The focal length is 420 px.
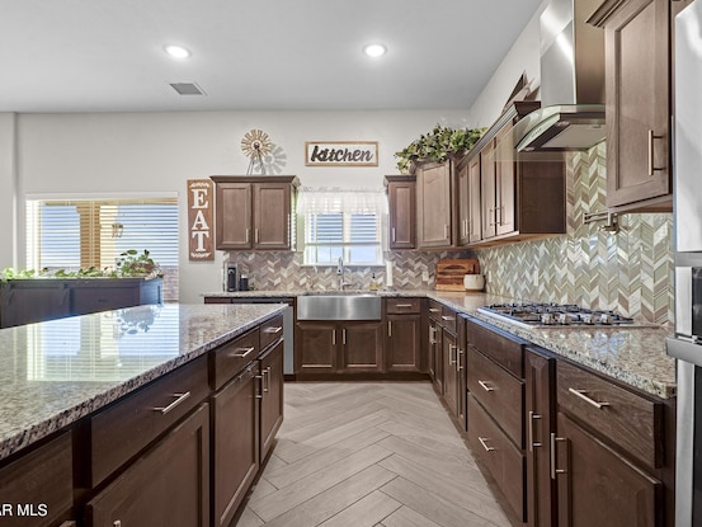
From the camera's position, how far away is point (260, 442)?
2.24 m

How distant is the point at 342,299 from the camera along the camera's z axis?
420cm

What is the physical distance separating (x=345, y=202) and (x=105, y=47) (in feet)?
8.75

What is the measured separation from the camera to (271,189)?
4.62 metres

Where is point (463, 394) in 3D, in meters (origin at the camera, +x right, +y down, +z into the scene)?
(0.73, 0.84, 2.65)

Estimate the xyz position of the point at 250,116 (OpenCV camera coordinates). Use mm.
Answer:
(-1194, -1764, 5031)

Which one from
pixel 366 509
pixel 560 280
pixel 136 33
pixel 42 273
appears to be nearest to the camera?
pixel 366 509

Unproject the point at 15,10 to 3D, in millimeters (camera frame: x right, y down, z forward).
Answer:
(-2455, -1855, 3146)

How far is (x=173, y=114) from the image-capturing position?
5.08m

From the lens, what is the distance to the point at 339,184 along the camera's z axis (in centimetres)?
499

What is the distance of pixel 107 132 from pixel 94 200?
824 millimetres

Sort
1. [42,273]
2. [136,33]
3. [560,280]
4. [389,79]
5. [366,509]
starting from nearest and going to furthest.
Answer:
1. [366,509]
2. [560,280]
3. [136,33]
4. [389,79]
5. [42,273]

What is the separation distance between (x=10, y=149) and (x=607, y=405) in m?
6.42

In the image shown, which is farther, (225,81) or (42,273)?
(42,273)

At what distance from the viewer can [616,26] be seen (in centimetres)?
148

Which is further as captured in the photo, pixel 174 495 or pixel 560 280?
pixel 560 280

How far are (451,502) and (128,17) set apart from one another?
12.8ft

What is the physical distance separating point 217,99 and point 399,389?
12.1 ft

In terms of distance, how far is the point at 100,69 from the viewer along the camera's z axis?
158 inches

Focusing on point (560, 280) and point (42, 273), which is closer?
point (560, 280)

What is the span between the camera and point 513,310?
2.14 meters

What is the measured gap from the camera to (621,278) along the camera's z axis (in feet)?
6.65

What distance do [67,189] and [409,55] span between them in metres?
4.31
